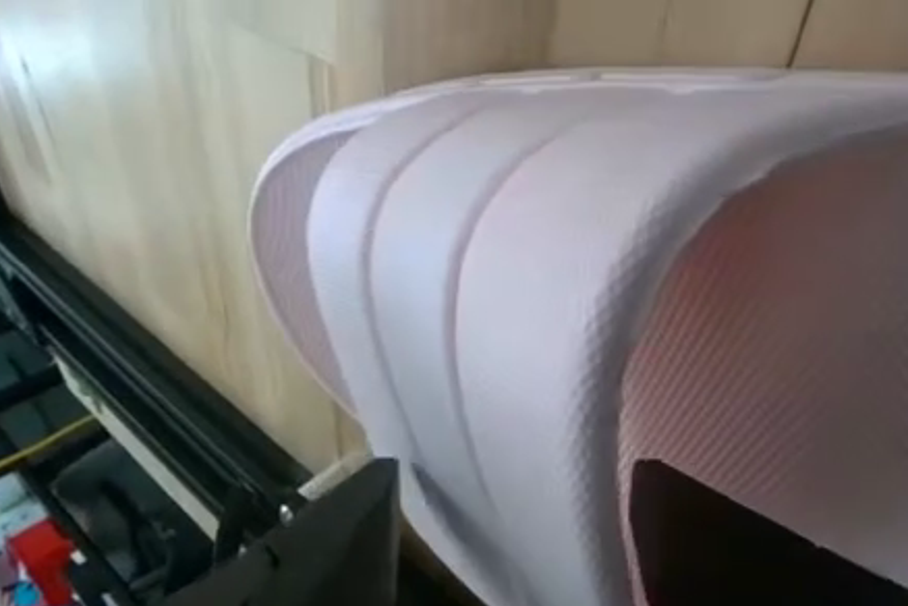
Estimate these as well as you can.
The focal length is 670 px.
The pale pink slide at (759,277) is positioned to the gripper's right.
